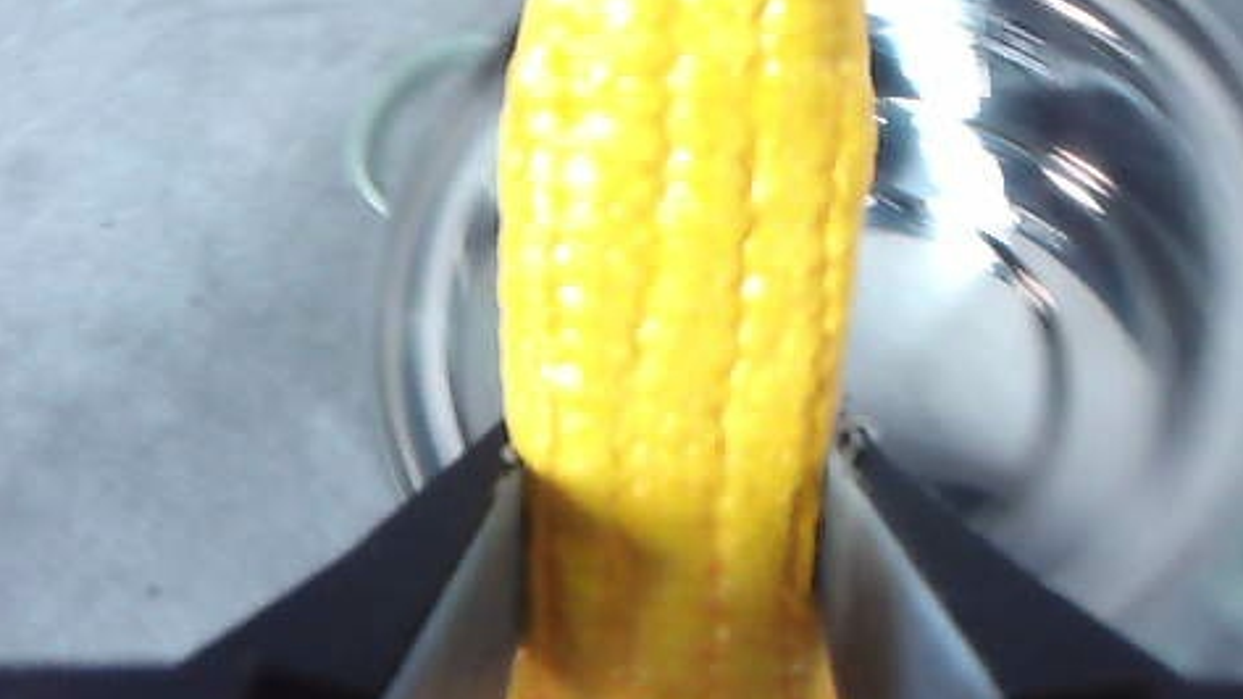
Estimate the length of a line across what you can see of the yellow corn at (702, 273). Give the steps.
Actual span ≈ 3.3 cm
Edge pixels: (501, 267), (851, 279)
Span in the image = √((851 - 501)² + (279 - 267)²) = 350 px
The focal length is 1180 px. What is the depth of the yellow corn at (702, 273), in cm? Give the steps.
Distance = focal length × actual span / span in the image = 1180 × 3.3 / 350 = 11.1 cm
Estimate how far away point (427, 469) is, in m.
0.30
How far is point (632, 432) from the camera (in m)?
0.11
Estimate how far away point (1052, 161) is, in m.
0.36
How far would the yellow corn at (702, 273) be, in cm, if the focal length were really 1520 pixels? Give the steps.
Distance = focal length × actual span / span in the image = 1520 × 3.3 / 350 = 14.3 cm
